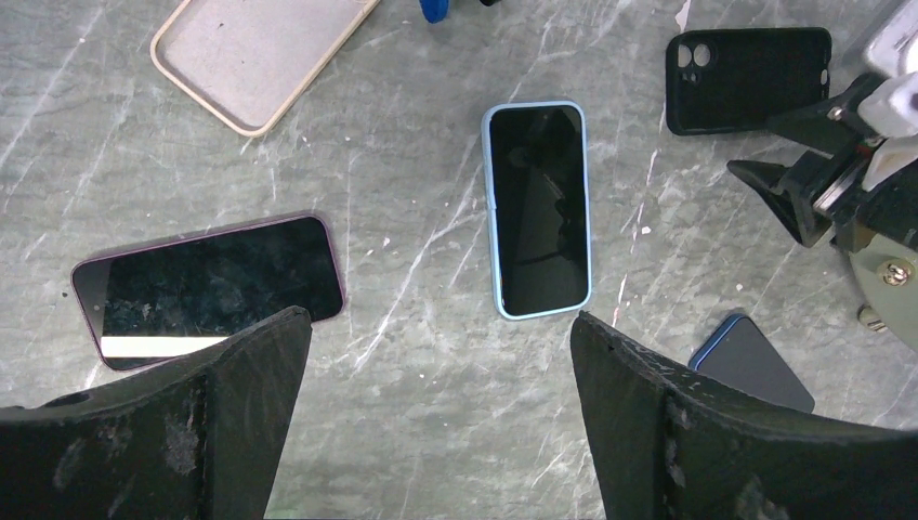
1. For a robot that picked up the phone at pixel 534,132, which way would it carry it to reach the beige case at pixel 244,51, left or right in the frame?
Left
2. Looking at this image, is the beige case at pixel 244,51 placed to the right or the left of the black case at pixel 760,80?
Left
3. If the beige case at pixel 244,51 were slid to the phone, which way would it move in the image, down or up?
Down
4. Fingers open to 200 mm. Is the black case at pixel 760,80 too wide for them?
No
